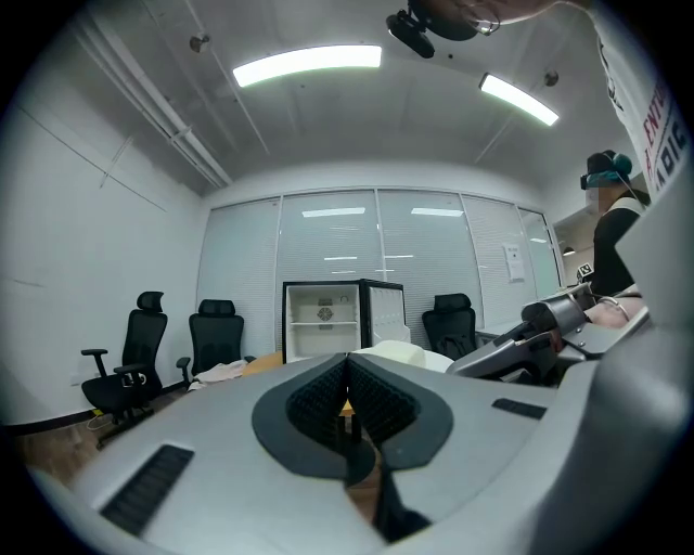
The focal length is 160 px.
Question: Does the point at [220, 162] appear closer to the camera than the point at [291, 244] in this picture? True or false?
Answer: false

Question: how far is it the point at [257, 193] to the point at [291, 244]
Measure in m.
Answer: 0.90 metres

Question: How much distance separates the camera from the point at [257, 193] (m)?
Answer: 1.77 metres

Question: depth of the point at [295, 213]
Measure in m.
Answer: 1.70 metres

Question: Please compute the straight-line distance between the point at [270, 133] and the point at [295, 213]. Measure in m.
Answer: 1.56 metres

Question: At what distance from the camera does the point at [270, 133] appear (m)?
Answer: 1.87 metres

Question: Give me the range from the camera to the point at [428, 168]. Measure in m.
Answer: 1.82 metres

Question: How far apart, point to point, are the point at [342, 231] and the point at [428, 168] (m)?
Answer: 1.51 metres

